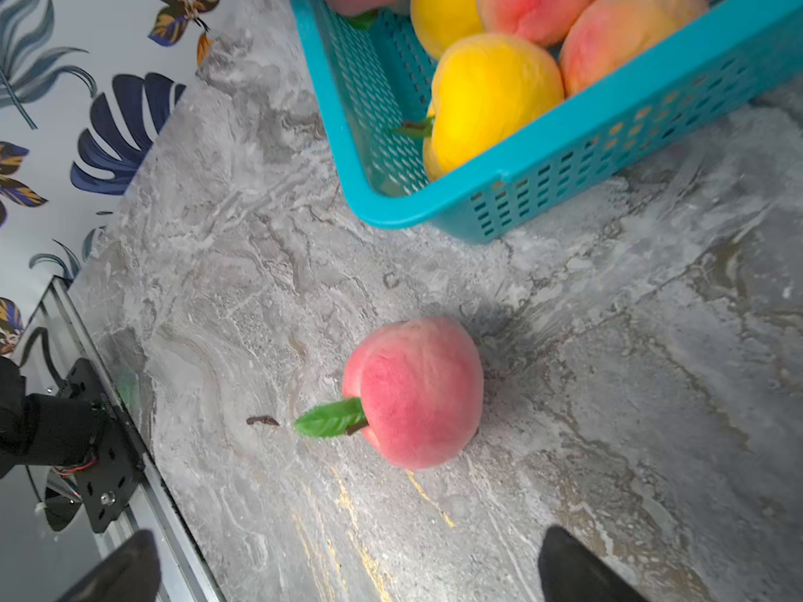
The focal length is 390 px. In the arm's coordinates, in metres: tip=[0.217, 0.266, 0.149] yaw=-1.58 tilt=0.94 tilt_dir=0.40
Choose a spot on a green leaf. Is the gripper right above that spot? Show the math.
Green leaf: pixel (326, 420)
Where the gripper would land: (479, 521)
Offset right in the image ≈ -0.056 m
Offset up in the image ≈ 0.044 m
Image right, in the arm's axes = (cos(yaw), sin(yaw)) = (cos(-1.58), sin(-1.58)) = (-0.009, -1.000)
Image up, in the arm's axes = (-sin(yaw), cos(yaw)) = (1.000, -0.009)
Move = offset right × image right + offset up × image up = -0.056 × (-0.009, -1.000) + 0.044 × (1.000, -0.009) = (0.045, 0.056) m
New position = tip + move = (0.217, 0.266) + (0.045, 0.056) = (0.262, 0.322) m
Length of the move = √(0.045² + 0.056²) = 0.072 m
Lined up (within 0.02 m)? 0.072 ≥ 0.02, so no
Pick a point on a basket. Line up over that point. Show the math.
Basket: pixel (736, 32)
Where the gripper would land: (479, 521)
Offset right in the image ≈ 0.117 m
Offset up in the image ≈ 0.137 m
Image right, in the arm's axes = (cos(yaw), sin(yaw)) = (cos(-1.58), sin(-1.58)) = (-0.009, -1.000)
Image up, in the arm's axes = (-sin(yaw), cos(yaw)) = (1.000, -0.009)
Move = offset right × image right + offset up × image up = 0.117 × (-0.009, -1.000) + 0.137 × (1.000, -0.009) = (0.136, -0.118) m
New position = tip + move = (0.217, 0.266) + (0.136, -0.118) = (0.353, 0.148) m
Length of the move = √(0.136² + (-0.118)²) = 0.180 m
Already lined up (within 0.02 m)? 0.180 ≥ 0.02, so no
